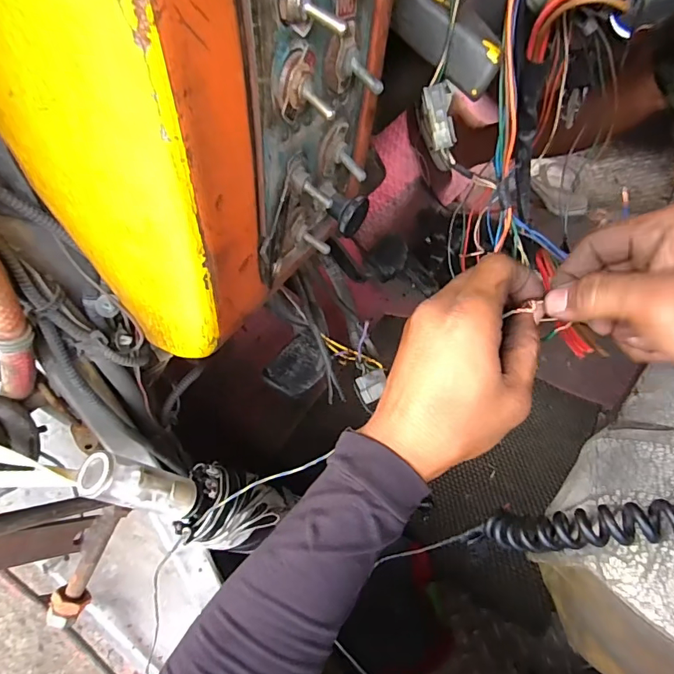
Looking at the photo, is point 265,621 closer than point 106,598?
Yes

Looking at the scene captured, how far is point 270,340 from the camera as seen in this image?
2.562 ft

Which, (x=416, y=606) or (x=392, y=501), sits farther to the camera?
(x=416, y=606)

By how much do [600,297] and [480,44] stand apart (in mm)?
163

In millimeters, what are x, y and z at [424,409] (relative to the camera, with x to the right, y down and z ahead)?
(47, 40, 241)

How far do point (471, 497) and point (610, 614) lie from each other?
1.219 feet

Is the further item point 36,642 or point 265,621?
point 36,642

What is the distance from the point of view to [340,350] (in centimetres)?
47.1

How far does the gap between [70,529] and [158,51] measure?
1.377 feet

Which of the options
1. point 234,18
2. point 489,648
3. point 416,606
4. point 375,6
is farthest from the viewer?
point 416,606

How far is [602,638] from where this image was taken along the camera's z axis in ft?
0.83

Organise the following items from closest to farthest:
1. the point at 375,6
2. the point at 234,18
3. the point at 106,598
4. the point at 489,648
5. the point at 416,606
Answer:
the point at 234,18
the point at 375,6
the point at 489,648
the point at 416,606
the point at 106,598

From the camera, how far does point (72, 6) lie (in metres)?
0.16

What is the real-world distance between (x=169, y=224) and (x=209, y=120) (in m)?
0.05

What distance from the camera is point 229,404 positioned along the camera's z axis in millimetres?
750

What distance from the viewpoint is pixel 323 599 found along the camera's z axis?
22.5 cm

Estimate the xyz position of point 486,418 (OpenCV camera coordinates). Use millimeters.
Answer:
(79, 44, 237)

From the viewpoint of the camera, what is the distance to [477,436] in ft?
0.79

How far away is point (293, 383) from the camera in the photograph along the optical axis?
1.796ft

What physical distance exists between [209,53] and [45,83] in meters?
0.07

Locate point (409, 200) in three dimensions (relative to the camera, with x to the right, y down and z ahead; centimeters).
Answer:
(16.2, -29.3, 105.7)

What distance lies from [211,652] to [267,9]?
286 millimetres

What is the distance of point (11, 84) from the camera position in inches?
8.09
